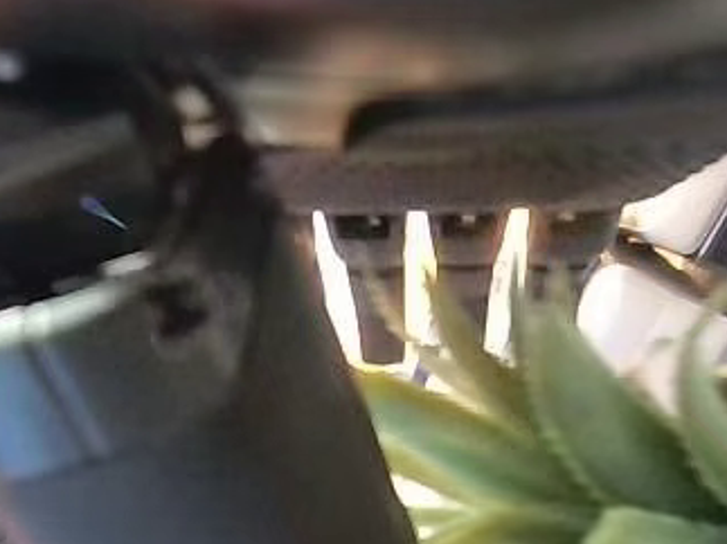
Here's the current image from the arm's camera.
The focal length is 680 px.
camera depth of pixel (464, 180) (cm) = 7.4
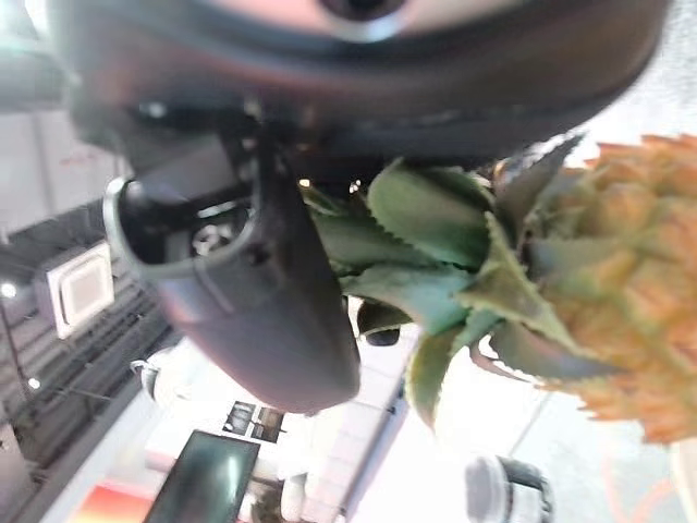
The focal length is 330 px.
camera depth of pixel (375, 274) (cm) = 8.3
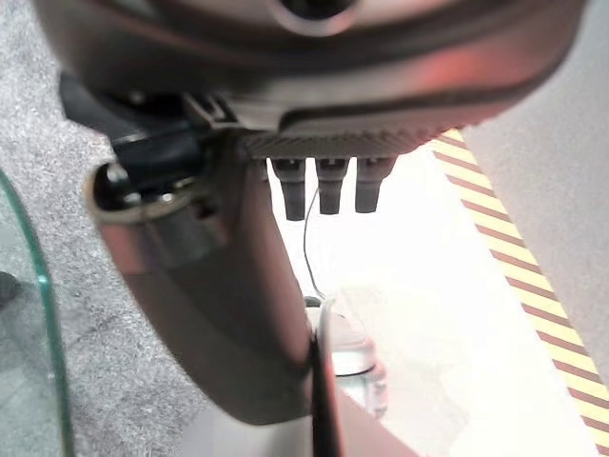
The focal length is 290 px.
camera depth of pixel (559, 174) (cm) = 57.5
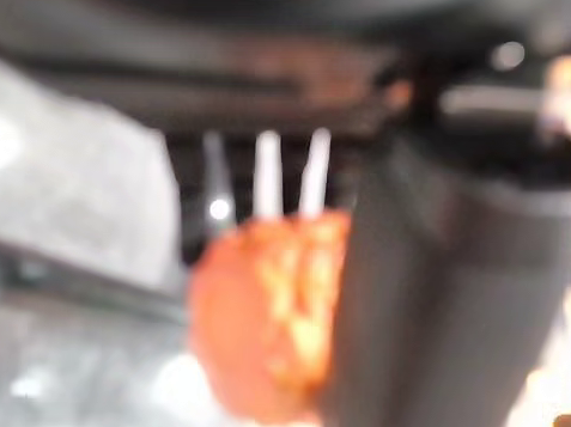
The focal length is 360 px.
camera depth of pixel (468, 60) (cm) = 5.1
